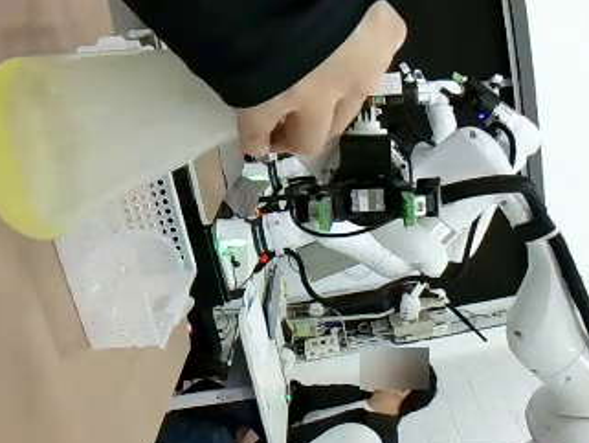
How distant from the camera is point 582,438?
0.754 m

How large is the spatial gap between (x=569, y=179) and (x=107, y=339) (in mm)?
4430

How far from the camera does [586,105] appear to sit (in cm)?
428.5

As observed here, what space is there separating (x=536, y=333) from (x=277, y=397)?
161.8 centimetres

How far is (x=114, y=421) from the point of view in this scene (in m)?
0.634

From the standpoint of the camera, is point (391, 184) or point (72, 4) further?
point (72, 4)

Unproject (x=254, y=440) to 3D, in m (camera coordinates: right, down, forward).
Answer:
(-0.162, 0.833, 2.445)

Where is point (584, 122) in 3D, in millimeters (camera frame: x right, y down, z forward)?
(2018, -733, 4327)

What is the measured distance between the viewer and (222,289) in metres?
1.973

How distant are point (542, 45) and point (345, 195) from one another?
163.16 inches

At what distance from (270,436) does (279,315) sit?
2.249 feet

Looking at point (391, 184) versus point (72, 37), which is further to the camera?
point (72, 37)

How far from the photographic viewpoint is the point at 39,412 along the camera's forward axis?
1.592 feet

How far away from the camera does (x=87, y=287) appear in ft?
1.964

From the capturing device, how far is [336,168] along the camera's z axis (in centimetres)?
64.0

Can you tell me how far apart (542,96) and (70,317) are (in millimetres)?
4294

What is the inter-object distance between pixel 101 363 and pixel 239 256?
4.467ft

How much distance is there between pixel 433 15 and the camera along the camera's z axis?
14.623ft

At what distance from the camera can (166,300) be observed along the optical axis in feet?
2.337

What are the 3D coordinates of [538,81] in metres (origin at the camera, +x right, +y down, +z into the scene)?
(1.654, -0.987, 4.284)
